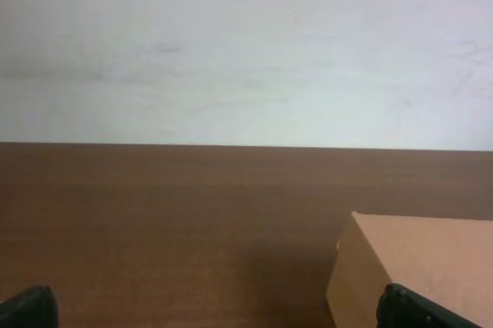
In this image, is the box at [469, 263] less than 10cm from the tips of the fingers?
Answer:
No
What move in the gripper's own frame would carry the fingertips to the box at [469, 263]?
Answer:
17.6cm right, 8.0cm down and 11.2cm forward
